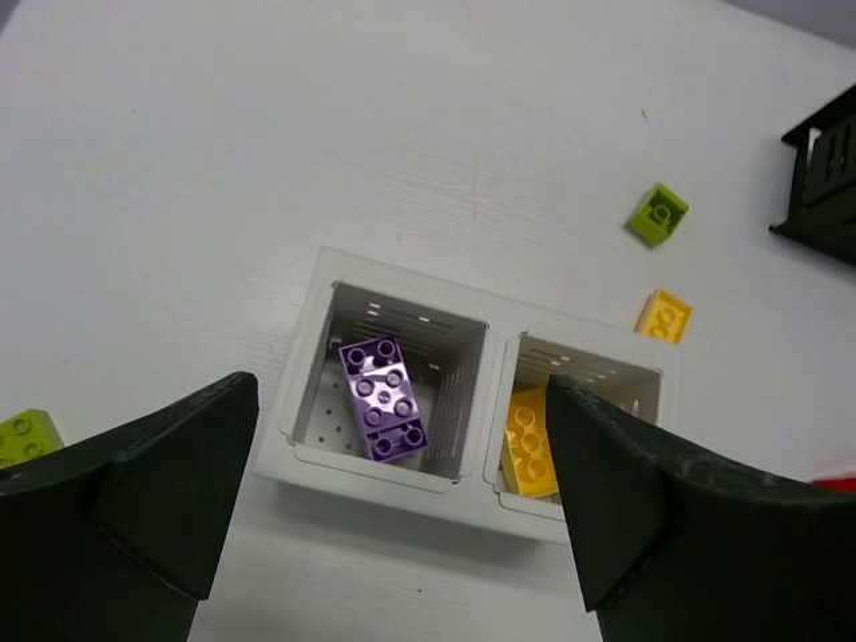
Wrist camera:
Input: On which side of the yellow lego near x=666, y=314 do the gripper's jaws appear in the photo, left or right?
Output: left
Input: In this gripper-camera shot, is the purple lego near x=376, y=373 positioned within 300 millimeters of the fingertips, measured point to point?
Output: yes
Input: i'm wondering: would 370 millimeters forward take the fingertips past the yellow lego near x=666, y=314?
Output: yes
